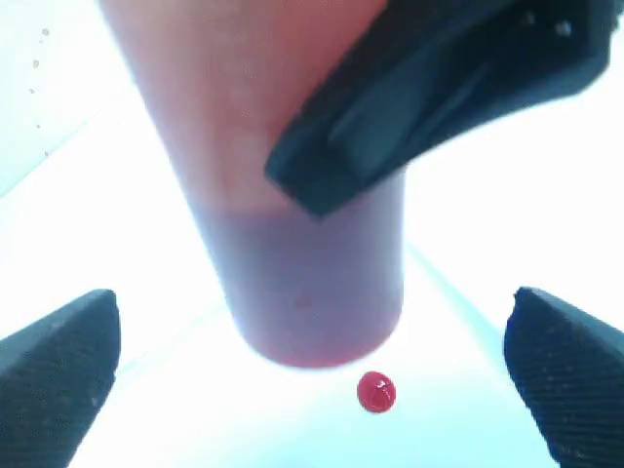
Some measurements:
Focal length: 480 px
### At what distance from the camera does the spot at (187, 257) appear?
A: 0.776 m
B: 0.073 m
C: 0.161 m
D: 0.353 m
D

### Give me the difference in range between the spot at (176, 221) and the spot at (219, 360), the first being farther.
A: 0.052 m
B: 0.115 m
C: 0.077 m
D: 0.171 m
C

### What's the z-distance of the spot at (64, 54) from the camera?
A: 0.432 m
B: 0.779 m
A

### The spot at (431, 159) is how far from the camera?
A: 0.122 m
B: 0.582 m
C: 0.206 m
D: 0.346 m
D

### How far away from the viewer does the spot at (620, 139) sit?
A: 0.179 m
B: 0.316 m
B

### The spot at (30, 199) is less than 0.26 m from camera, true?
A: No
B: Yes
A

